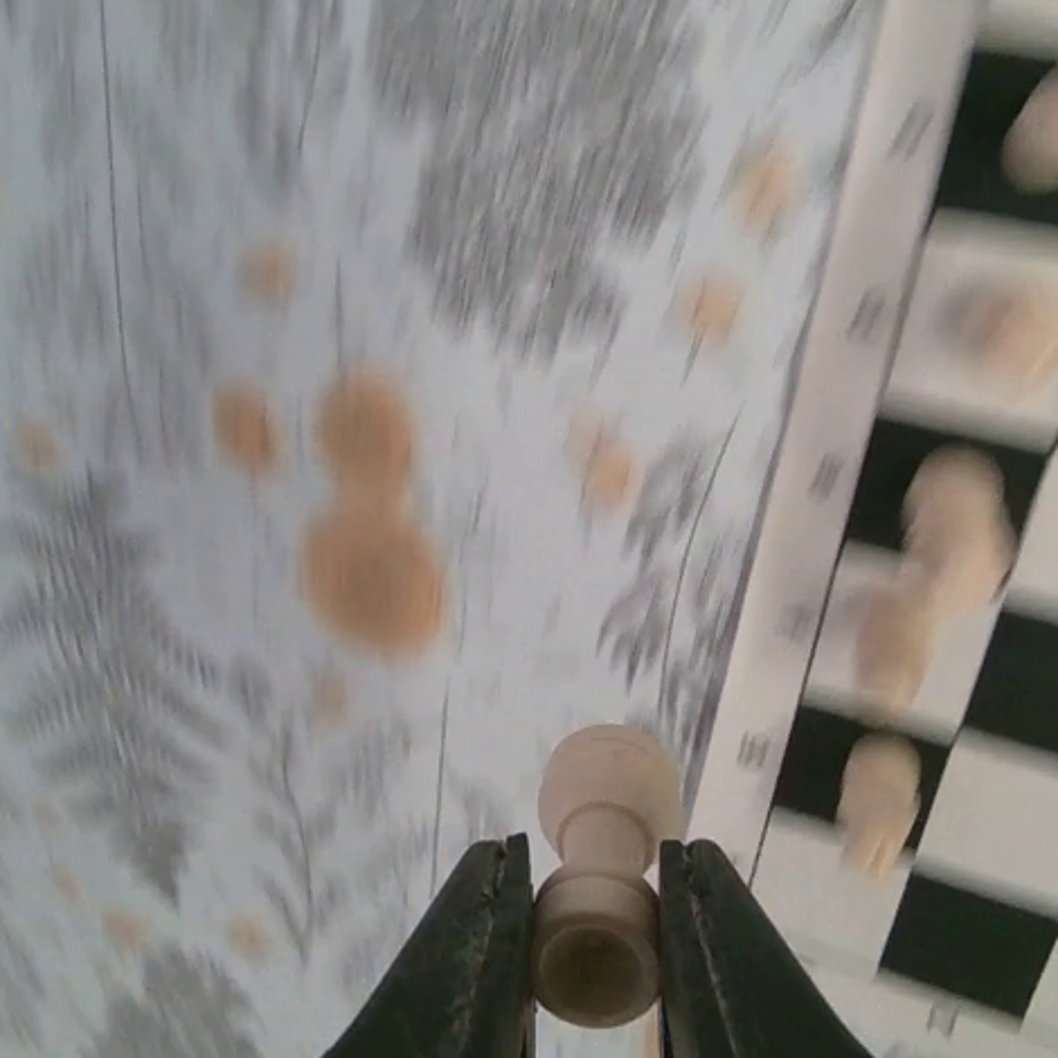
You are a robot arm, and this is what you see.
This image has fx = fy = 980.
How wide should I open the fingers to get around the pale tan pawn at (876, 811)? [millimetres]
18
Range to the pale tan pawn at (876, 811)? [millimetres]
217
